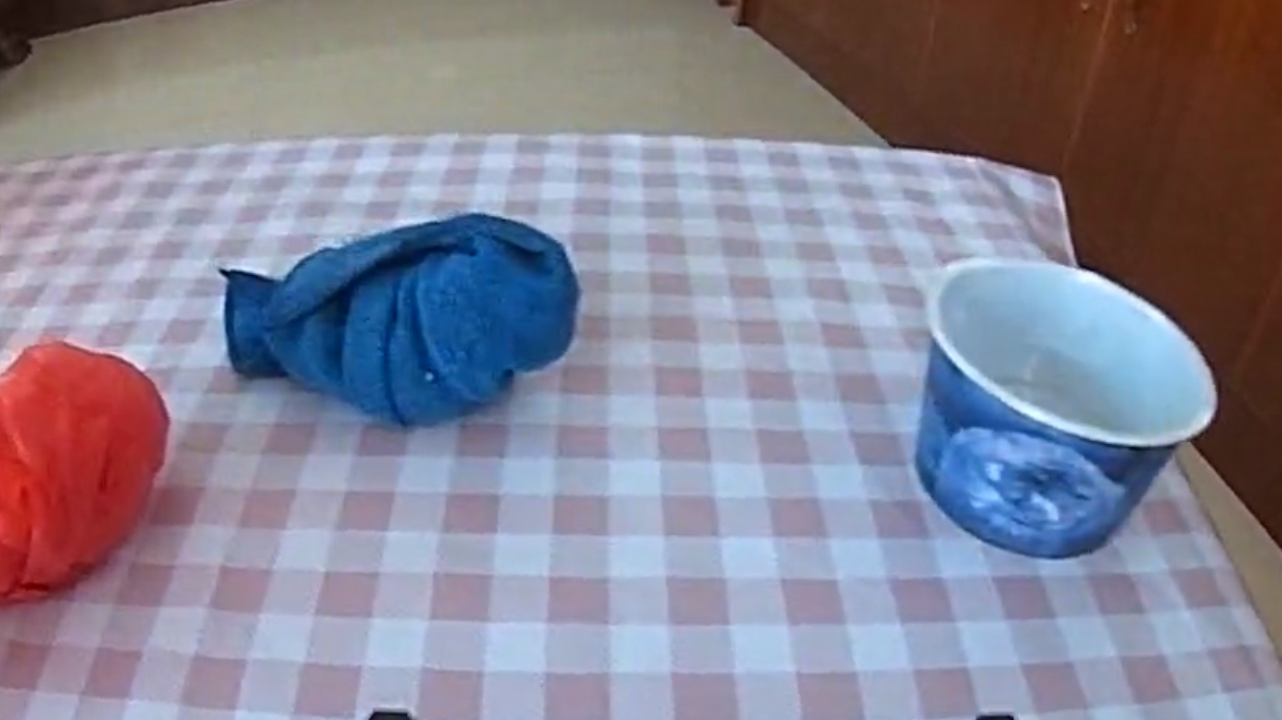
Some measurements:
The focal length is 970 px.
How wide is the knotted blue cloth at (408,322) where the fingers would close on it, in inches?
It measures about 2.2 inches.
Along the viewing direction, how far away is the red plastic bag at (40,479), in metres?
I'd estimate 0.188 metres.
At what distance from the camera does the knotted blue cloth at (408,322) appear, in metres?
Depth: 0.254 metres.
